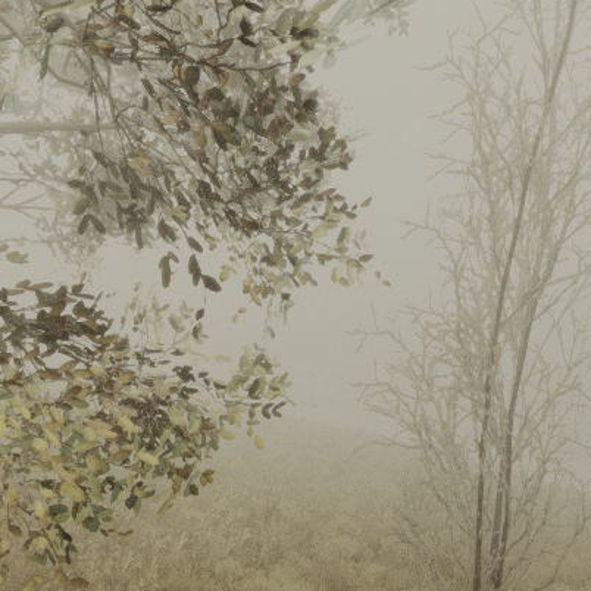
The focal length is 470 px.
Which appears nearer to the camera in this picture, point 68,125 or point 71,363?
point 71,363

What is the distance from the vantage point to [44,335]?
431 centimetres

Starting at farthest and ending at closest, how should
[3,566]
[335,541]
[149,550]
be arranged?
[335,541], [149,550], [3,566]

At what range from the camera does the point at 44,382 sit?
5.19 metres

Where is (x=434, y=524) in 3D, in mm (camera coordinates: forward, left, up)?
(12682, -3848, -6162)

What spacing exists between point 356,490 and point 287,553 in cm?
721

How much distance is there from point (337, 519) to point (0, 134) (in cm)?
1071

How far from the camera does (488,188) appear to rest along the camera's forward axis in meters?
6.67

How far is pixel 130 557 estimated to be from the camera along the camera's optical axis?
25.6ft

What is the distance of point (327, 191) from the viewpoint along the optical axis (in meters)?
4.30

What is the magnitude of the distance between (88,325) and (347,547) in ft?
25.1

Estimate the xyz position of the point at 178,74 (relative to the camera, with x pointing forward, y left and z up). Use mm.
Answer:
(3187, 754, 1483)

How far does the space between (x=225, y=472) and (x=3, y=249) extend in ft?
38.1

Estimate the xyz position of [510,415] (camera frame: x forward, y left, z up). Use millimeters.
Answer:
(7640, -3670, -2011)

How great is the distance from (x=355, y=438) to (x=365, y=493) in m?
14.9

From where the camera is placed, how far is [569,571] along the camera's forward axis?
9.94 metres

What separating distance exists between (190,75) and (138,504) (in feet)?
11.9

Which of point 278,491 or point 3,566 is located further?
point 278,491

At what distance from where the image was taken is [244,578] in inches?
325

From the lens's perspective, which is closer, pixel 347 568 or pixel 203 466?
pixel 347 568

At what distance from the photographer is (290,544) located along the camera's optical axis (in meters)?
9.60

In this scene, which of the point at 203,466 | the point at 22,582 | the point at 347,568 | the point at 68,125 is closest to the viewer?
the point at 22,582

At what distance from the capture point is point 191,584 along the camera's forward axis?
696 cm
